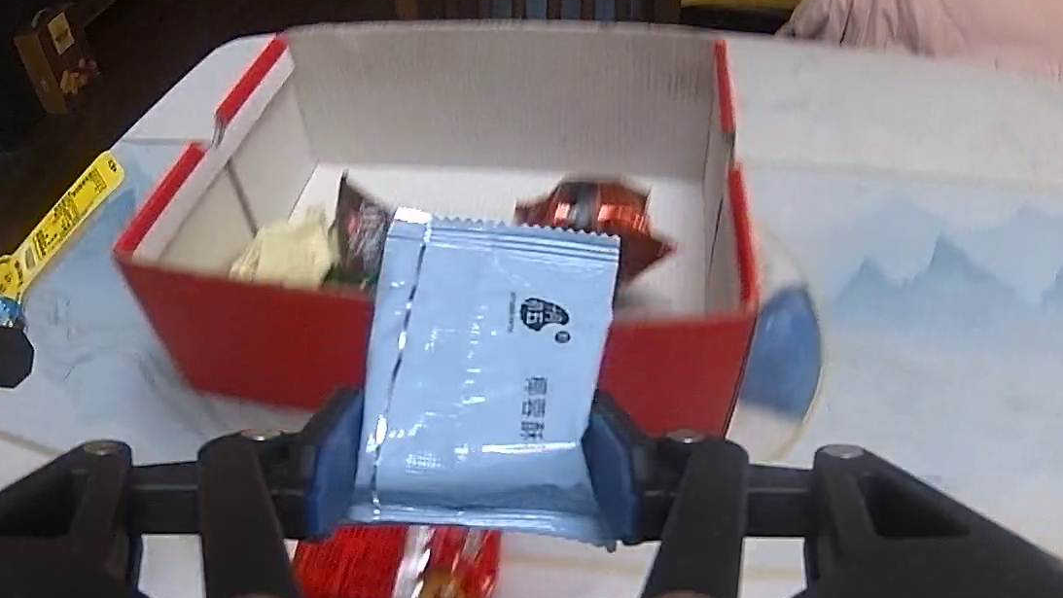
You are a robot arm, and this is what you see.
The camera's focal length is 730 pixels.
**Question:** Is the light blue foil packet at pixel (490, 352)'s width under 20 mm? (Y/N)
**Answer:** N

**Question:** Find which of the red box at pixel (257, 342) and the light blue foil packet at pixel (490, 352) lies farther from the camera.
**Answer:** red box

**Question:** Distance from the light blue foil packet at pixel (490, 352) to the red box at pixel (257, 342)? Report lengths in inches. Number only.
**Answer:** 8.8

